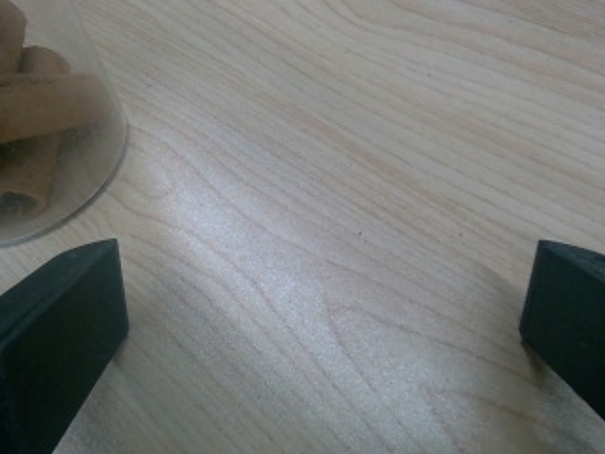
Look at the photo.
The distance from the camera to the point at 541,263 is 0.074 metres.
When the point at 469,150 and the point at 492,394 are compared by camera distance, the farther is the point at 469,150.
From the camera's viewpoint, the closer of the point at 535,350 and the point at 509,152 is the point at 535,350.
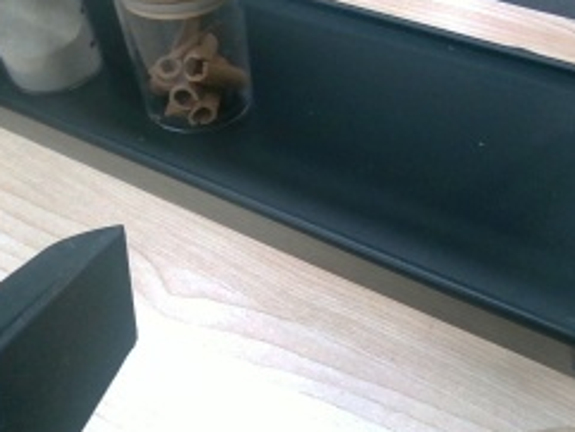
The distance from the camera to the point at 225,106 is 0.284 metres.
When the point at 385,134 and the point at 218,406 are compared by camera distance, the farther is the point at 385,134.
From the camera's viewpoint, the closer of the point at 421,87 and the point at 368,204 is the point at 368,204.
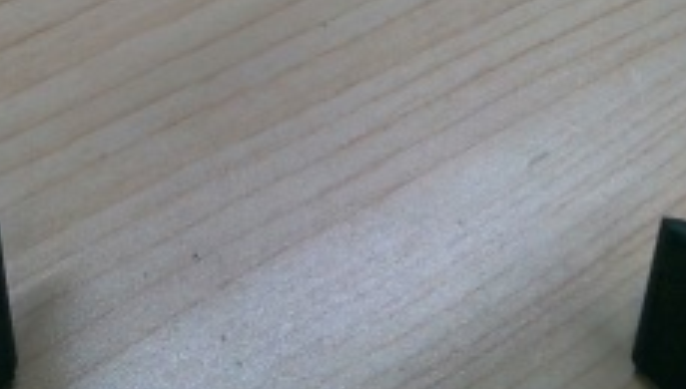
The distance from the camera to the point at 163,112 is 0.098 metres.
When the point at 486,94 and the point at 331,366 are compared by camera distance, the farther is the point at 486,94.
From the camera's viewpoint, the closer of the point at 49,354 and the point at 127,64 is the point at 49,354.
